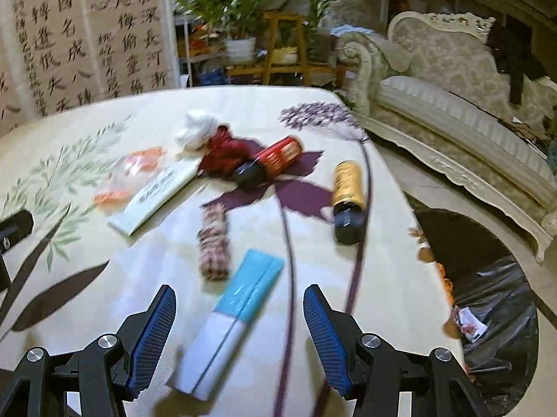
Checking: how far is the gold bottle at x=347, y=193 from my camera right now? Give it in cm. Reply in plain English.
Roughly 17.0 centimeters from the viewpoint.
Which of the two, the red bottle at x=278, y=159 or the patterned roll at x=213, y=244, is further from the camera? Reply in plain English.
My answer is the red bottle.
What's the actual width across the blue-white box at x=235, y=325? Give it in cm. Reply in plain English.
2.0 centimeters wide.
What depth does the camera see the blue-white box at x=235, y=325 at? Give it in cm. Reply in plain English.
I'd estimate 12.5 centimeters.
